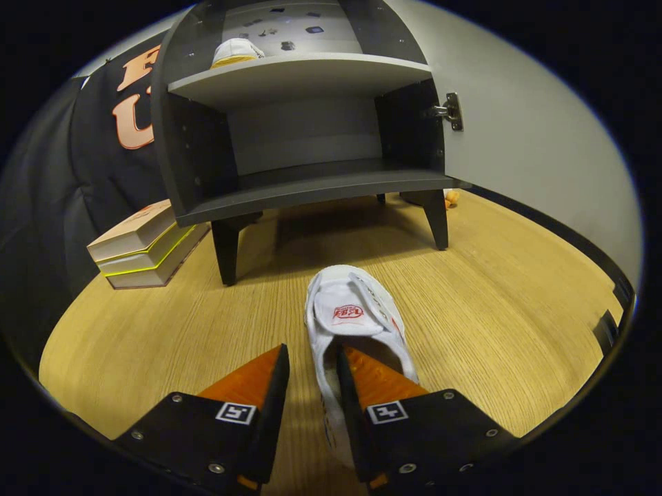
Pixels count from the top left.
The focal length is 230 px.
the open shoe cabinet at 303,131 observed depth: 0.418 metres.
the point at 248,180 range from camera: 0.356 metres.
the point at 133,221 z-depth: 0.293 metres.
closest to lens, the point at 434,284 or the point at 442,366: The point at 442,366.
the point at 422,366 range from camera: 0.161 metres.
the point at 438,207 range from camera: 0.294 metres.
